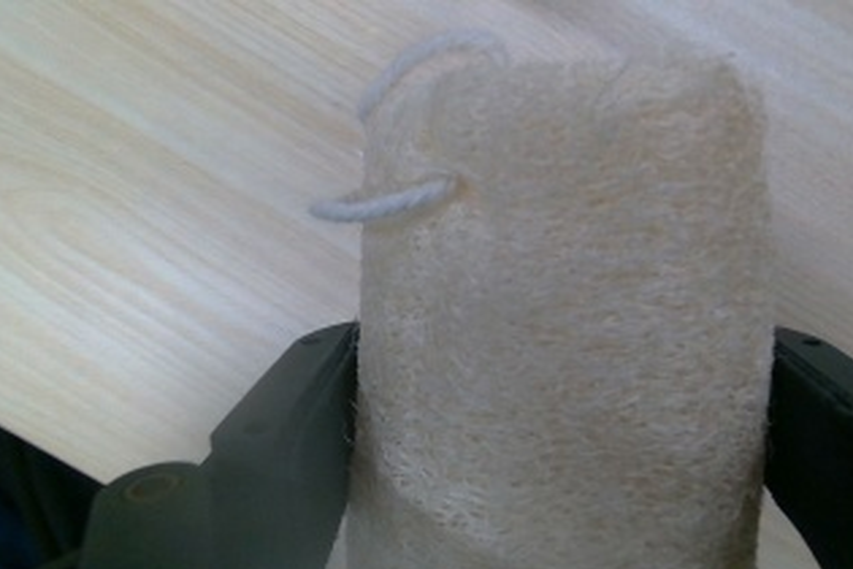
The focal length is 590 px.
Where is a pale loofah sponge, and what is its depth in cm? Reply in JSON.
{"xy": [556, 353], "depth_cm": 7.0}
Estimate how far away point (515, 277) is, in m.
0.07
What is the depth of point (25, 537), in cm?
25.3
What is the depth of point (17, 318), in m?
0.17
